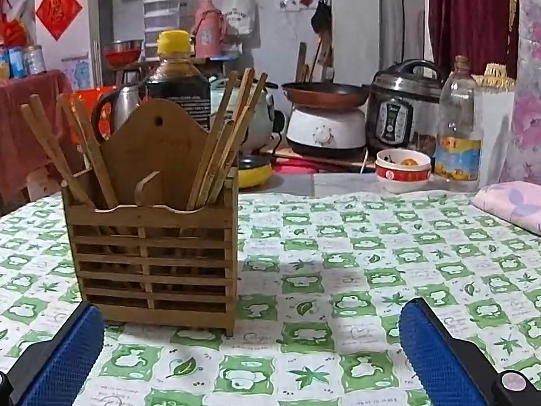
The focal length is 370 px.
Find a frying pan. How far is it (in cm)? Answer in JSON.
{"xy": [305, 95], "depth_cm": 90.8}
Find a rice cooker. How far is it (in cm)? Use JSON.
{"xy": [404, 98], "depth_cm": 87.5}
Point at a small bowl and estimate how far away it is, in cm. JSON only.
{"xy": [398, 178], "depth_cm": 67.4}
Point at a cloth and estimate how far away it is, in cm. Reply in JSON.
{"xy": [315, 398], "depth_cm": 22.8}
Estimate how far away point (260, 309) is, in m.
0.340
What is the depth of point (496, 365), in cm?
22.9
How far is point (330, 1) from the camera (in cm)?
209.3
